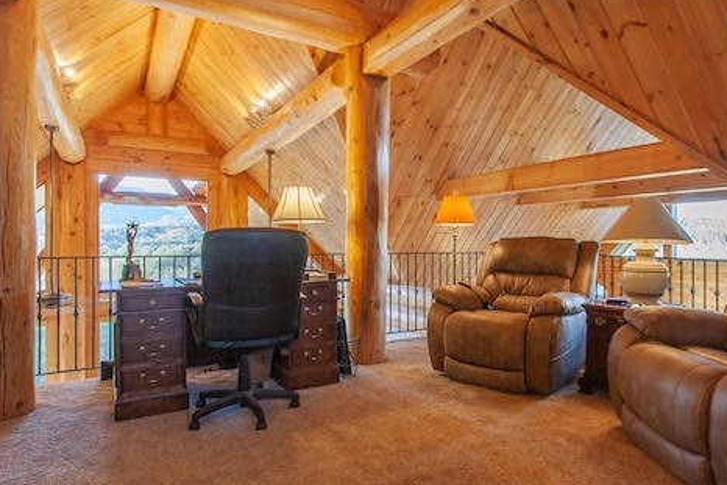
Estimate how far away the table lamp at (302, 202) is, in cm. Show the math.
Edges: (271, 217), (326, 217)
True span ≈ 39.2 cm
Span in pixels = 326 - 271 = 55 px
Focal length ≈ 480 px
Depth = focal length · true span / span in pixels = 480 · 39.2 / 55 = 342.1 cm
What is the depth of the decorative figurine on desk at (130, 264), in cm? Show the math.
Edges: (131, 221), (131, 281)
True span ≈ 37.1 cm
Span in pixels = 281 - 221 = 60 px
Depth = focal length · true span / span in pixels = 480 · 37.1 / 60 = 296.8 cm
